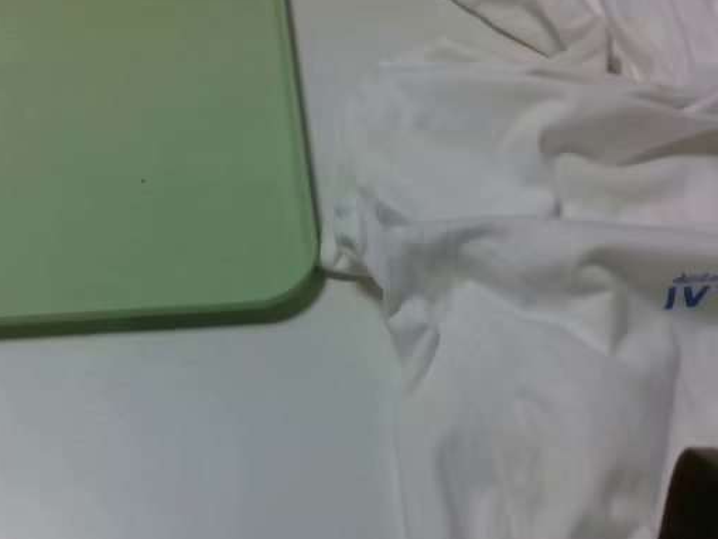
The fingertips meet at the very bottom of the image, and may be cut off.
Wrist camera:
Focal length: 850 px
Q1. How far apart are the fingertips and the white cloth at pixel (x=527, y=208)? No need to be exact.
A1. 38cm

